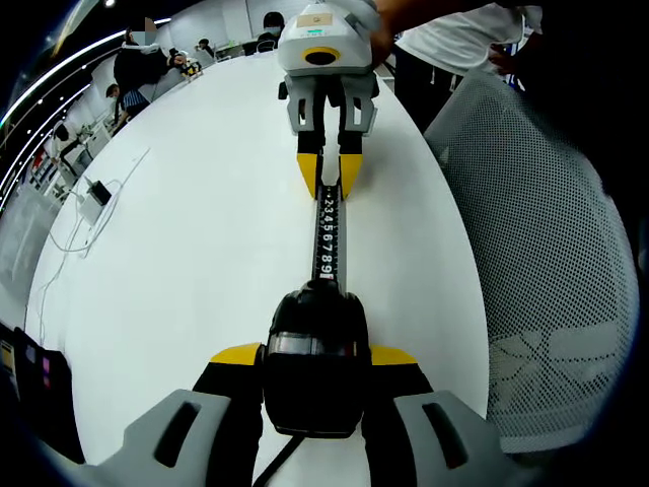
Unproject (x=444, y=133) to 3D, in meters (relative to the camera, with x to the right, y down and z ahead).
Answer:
(0.186, -0.170, 0.250)

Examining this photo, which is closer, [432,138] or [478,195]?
[478,195]

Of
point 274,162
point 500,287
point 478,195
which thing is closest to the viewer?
point 500,287

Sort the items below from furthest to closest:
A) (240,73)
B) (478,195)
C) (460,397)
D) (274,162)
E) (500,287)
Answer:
(240,73) > (274,162) > (478,195) > (500,287) > (460,397)

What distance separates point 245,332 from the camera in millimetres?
159

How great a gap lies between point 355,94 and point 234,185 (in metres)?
0.18

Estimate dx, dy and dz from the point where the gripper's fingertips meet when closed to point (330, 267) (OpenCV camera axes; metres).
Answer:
(0.004, -0.041, 0.067)

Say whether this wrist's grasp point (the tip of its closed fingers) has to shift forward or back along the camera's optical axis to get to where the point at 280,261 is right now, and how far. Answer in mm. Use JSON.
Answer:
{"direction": "forward", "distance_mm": 77}

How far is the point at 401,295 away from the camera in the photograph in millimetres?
171

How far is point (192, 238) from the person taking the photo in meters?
0.21

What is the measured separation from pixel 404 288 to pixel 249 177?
220 mm

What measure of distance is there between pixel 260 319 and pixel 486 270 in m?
0.24

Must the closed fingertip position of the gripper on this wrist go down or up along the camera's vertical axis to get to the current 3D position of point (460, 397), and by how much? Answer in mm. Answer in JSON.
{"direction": "down", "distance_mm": 72}

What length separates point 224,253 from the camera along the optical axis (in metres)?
0.20

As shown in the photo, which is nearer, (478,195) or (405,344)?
(405,344)

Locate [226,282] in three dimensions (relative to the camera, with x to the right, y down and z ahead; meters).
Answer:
(-0.086, 0.033, 0.181)

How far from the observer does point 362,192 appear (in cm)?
23.0

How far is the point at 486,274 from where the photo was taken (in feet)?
0.62

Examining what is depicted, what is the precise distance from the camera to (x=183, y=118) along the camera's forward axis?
16.70 inches

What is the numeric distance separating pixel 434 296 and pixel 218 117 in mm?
515

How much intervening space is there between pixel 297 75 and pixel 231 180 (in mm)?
155

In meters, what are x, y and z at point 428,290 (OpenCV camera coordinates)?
(0.096, 0.039, 0.172)

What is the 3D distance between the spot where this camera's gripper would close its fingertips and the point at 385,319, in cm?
6.7

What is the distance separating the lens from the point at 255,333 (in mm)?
159

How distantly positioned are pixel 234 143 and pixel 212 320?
0.28 meters

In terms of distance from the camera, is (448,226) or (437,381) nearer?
(437,381)

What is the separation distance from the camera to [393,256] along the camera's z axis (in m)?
0.19
